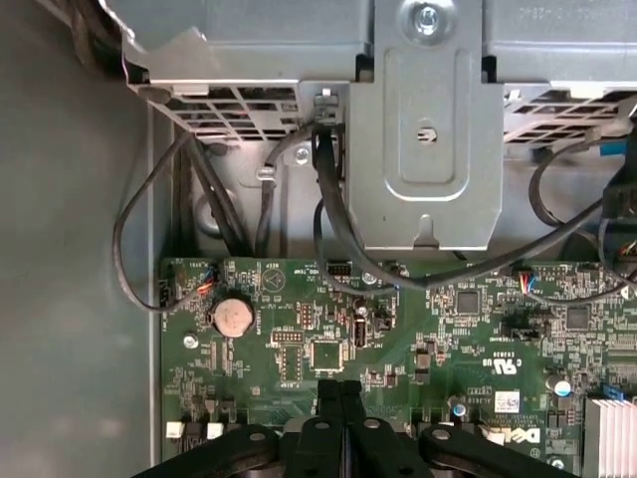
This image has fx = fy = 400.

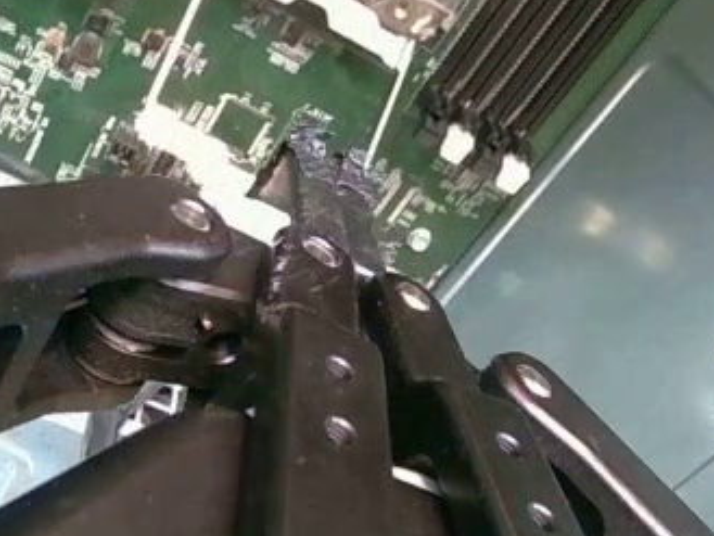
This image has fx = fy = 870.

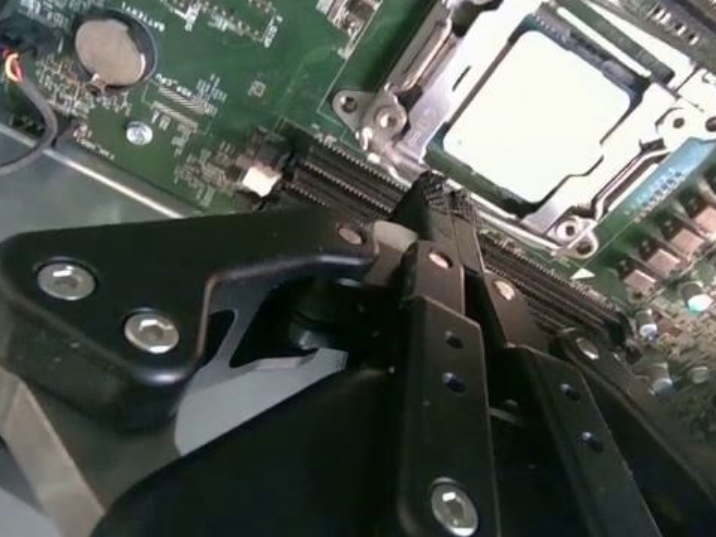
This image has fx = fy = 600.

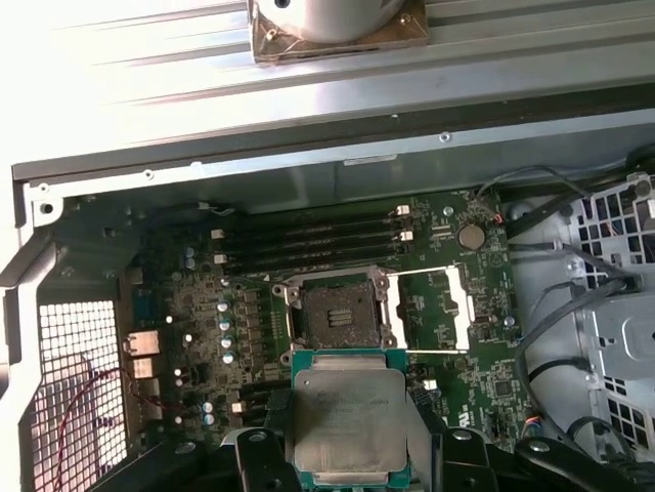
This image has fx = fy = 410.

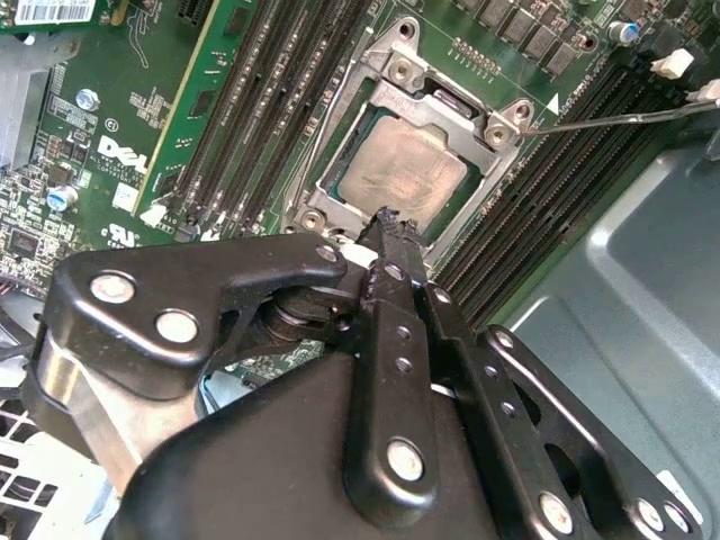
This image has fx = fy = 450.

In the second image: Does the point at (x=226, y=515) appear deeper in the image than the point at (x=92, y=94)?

nope

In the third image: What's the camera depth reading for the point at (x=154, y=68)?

~7 inches

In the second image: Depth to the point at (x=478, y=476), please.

~4 inches

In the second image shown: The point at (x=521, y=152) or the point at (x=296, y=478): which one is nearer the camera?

the point at (x=296, y=478)

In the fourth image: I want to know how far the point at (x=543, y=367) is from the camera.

~13 inches

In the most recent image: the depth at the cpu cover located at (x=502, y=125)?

~7 inches

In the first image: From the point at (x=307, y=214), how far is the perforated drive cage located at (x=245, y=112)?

~3 inches

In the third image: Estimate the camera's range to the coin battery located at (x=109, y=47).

~7 inches

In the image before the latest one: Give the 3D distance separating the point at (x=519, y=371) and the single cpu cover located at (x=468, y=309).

~3 inches

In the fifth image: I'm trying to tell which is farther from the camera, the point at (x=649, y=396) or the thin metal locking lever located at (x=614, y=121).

the thin metal locking lever located at (x=614, y=121)

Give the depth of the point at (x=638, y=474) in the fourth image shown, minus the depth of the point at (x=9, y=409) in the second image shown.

6 inches

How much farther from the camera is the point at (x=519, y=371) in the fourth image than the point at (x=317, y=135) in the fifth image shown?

5 inches

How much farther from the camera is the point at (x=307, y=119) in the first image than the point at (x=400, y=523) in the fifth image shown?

4 inches

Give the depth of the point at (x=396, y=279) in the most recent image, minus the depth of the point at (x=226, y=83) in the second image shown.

-5 inches

